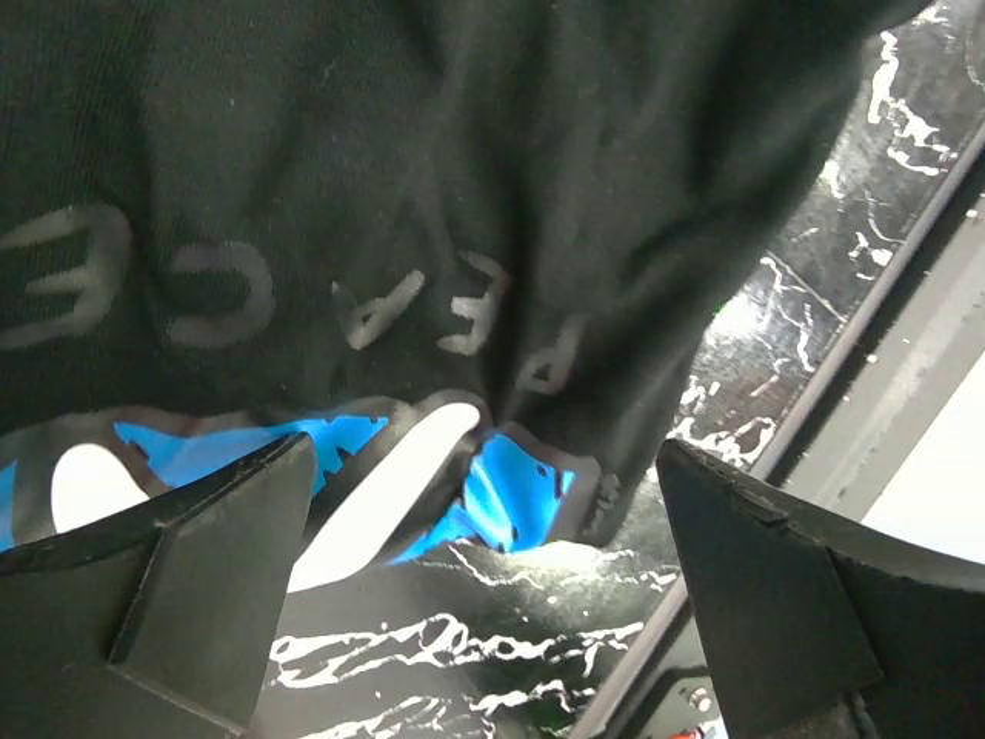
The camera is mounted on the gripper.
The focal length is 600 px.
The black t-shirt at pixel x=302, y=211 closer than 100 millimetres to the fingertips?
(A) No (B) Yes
B
